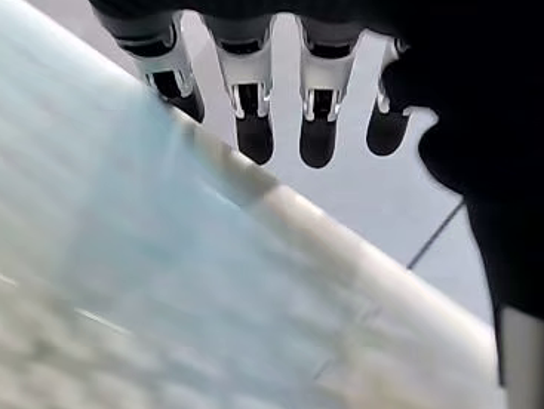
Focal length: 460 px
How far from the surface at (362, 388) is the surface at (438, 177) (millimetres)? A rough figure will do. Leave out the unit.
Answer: 114
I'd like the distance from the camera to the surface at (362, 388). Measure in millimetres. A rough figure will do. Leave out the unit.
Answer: 158
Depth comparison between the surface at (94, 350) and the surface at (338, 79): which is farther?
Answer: surface at (338, 79)
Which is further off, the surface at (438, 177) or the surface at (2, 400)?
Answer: surface at (2, 400)
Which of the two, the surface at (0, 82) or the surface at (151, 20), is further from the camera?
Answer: surface at (0, 82)
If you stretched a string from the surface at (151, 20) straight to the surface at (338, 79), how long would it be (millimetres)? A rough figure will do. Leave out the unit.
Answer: 71
